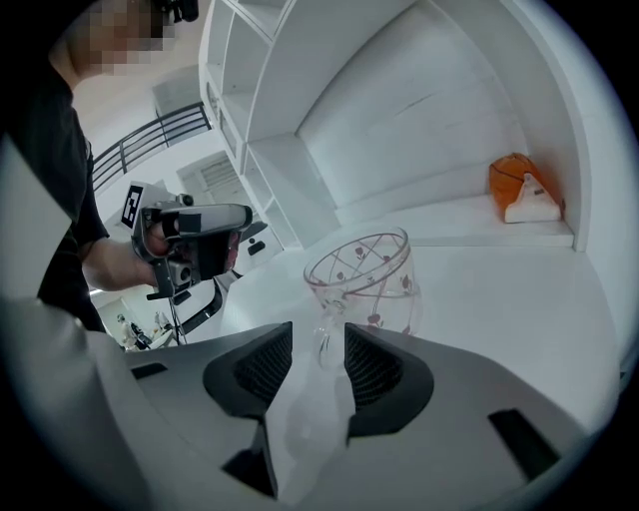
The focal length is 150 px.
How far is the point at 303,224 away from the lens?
0.626 meters

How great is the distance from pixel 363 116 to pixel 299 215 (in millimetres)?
428

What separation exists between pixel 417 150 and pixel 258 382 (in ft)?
1.691

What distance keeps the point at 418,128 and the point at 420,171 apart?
0.115 metres

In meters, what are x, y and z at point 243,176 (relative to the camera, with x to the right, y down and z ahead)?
(-0.435, -0.440, 0.746)

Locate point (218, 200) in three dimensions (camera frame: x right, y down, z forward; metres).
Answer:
(-2.588, -1.367, 3.294)

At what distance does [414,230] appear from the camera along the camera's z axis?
0.272m

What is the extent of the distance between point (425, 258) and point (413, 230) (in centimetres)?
10.4

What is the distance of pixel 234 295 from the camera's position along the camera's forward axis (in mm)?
518

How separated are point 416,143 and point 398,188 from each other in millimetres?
140

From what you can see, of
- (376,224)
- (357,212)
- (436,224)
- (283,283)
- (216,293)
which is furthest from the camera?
(216,293)

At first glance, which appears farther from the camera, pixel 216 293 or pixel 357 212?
pixel 216 293

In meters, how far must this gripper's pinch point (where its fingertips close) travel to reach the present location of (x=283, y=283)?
0.318

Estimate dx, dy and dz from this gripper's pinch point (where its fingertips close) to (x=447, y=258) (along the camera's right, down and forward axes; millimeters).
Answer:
(180, -46, 62)

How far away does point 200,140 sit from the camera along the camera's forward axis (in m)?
1.551

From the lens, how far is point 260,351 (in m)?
0.068

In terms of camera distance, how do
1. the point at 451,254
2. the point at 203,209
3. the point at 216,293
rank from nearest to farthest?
the point at 203,209
the point at 451,254
the point at 216,293

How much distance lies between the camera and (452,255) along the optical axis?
166 millimetres

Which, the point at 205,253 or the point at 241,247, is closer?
the point at 205,253

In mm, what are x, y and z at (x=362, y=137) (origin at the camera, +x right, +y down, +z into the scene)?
(138, -378, 407)

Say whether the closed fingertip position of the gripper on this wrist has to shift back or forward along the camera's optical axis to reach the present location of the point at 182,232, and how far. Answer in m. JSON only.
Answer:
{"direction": "forward", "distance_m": 0.024}

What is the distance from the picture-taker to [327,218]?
68.1 centimetres

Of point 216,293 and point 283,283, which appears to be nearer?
point 283,283

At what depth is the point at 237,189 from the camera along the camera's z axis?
3512 mm

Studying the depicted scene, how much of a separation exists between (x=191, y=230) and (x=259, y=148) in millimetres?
571

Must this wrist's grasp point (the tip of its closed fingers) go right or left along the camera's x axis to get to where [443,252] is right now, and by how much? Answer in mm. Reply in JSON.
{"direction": "right", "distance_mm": 186}

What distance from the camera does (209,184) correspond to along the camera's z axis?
98.55 inches
